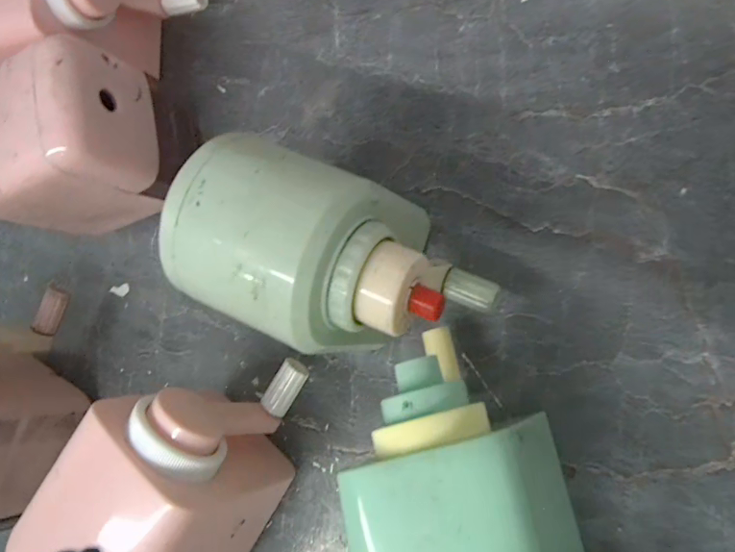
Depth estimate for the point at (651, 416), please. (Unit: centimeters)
Around 22.4 cm.
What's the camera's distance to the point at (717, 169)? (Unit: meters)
0.221 m or so.
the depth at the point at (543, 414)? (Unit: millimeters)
229 mm.
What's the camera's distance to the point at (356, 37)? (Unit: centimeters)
The camera is 28.6 cm from the point at (356, 37).
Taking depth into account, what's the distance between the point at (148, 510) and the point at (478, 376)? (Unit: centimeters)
Around 12.2 cm, point to point.
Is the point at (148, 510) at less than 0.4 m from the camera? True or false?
True.
